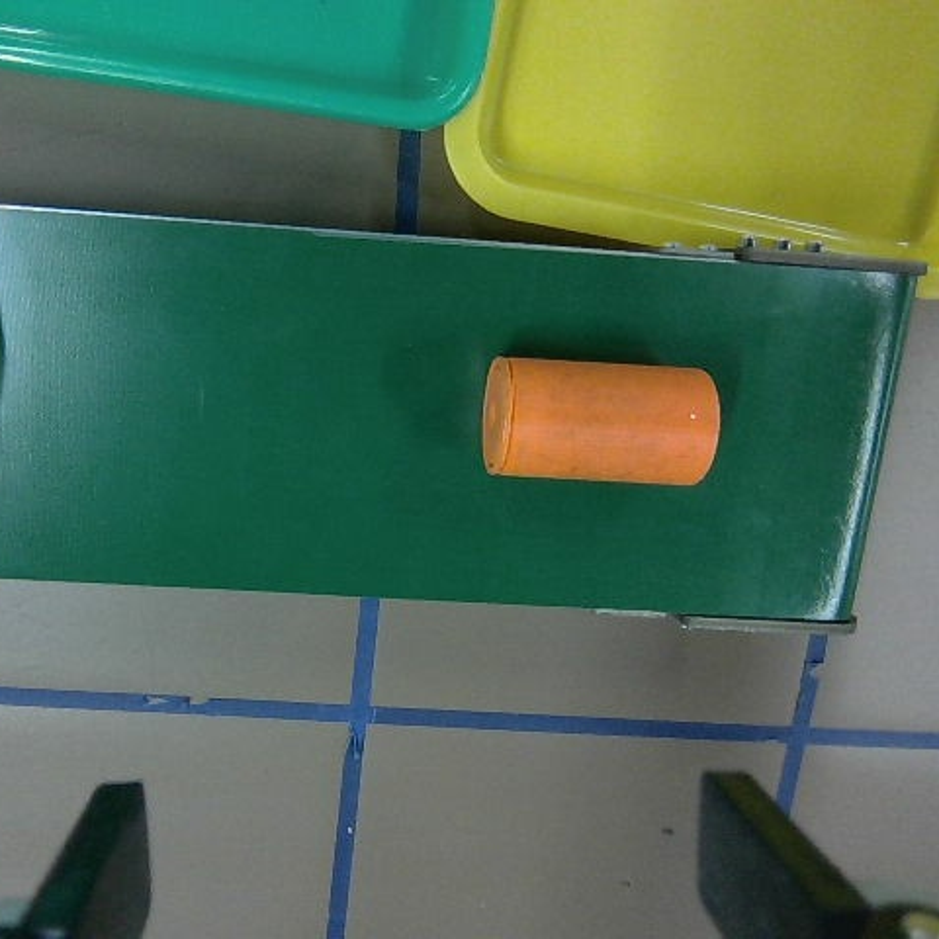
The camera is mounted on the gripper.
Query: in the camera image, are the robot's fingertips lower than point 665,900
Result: no
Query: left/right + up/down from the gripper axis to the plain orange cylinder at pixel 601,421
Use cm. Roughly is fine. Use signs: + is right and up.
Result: 8, 6
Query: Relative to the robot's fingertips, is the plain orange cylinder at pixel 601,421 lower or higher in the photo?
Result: higher
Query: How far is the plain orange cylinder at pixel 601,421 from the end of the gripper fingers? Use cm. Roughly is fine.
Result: 21
